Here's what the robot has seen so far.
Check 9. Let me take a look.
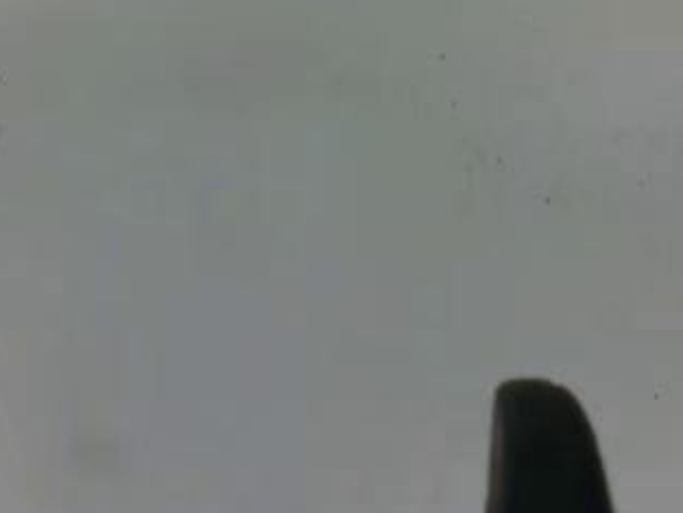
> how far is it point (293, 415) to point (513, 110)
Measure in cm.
About 12.7 cm.
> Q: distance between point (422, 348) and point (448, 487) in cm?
About 4.4 cm.
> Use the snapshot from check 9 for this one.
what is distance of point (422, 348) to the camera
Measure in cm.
About 42.9 cm.
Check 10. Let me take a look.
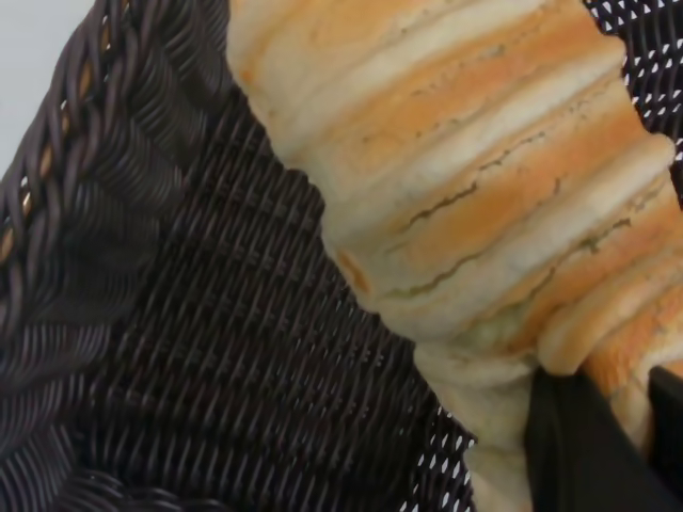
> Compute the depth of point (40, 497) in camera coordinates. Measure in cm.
About 24.7 cm.
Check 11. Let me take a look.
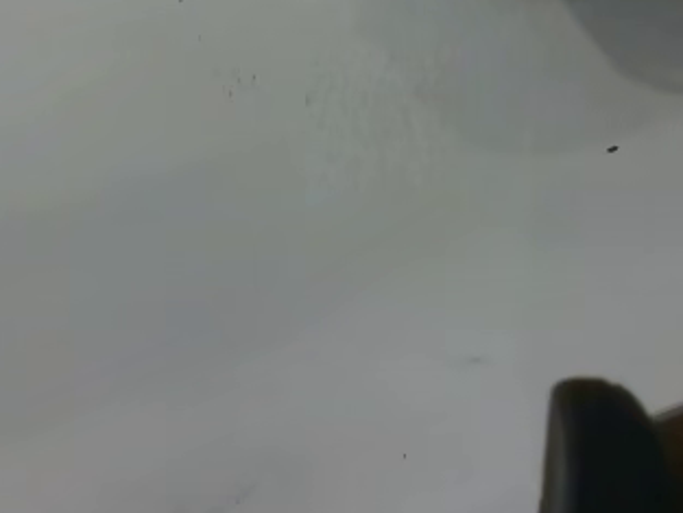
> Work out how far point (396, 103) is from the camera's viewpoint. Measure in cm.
About 46.5 cm.
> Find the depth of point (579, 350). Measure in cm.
About 43.5 cm.
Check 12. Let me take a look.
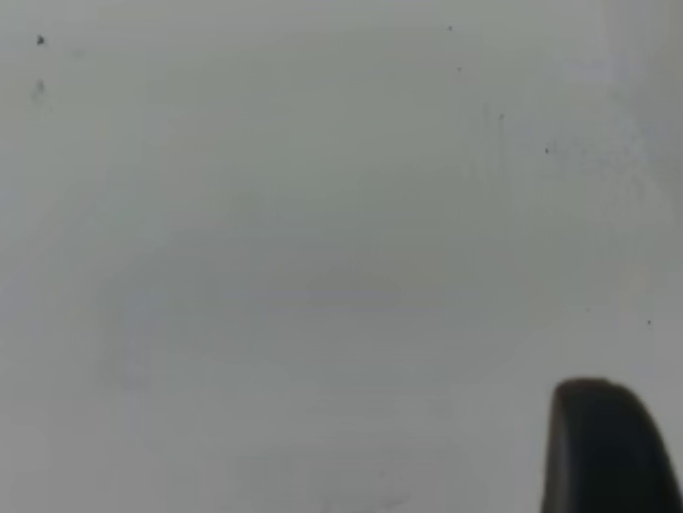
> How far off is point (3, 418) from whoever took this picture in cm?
About 43.9 cm.
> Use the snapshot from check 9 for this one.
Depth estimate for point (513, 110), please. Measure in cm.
About 45.1 cm.
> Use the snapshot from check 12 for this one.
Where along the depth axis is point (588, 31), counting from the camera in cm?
About 49.7 cm.
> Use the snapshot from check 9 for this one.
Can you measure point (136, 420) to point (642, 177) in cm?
About 18.3 cm.
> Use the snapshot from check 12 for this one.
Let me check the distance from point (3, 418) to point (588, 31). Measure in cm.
About 25.1 cm.
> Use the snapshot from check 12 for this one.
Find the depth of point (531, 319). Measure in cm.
About 45.1 cm.
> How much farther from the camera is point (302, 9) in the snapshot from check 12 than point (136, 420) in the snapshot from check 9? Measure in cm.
7.9 cm.
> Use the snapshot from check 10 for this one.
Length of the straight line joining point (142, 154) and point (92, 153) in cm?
About 2.3 cm.
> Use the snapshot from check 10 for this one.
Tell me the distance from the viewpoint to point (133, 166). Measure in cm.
About 23.4 cm.
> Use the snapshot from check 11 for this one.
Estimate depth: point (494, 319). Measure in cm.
About 43.8 cm.
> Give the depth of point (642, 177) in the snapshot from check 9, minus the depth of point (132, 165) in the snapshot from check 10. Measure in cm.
21.2 cm.
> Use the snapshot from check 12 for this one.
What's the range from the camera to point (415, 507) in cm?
About 42.6 cm.
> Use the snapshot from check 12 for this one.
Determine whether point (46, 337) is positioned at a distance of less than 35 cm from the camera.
No.
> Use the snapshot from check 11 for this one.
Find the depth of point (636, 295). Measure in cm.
About 44.2 cm.
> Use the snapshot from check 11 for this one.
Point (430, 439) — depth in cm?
About 42.4 cm.
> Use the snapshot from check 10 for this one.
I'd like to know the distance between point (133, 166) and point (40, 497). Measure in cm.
About 12.9 cm.
